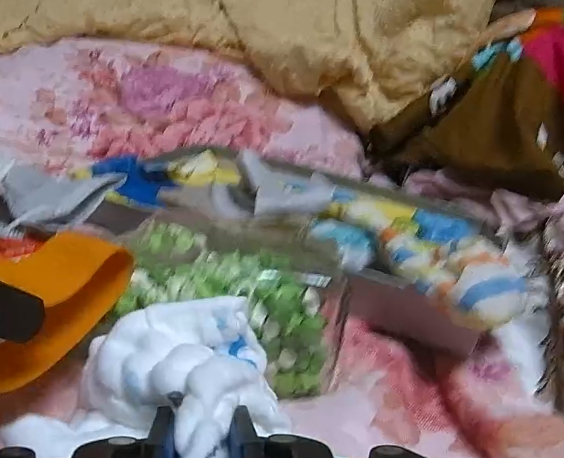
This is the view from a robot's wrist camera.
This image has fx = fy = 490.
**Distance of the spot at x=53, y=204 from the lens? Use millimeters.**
272 millimeters

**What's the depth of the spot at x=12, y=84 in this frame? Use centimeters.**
62.4 centimeters

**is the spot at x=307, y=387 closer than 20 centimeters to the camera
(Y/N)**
N

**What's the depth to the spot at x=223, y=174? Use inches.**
23.6 inches

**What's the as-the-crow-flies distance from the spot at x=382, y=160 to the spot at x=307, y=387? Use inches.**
19.9 inches

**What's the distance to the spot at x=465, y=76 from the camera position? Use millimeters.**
665 millimeters

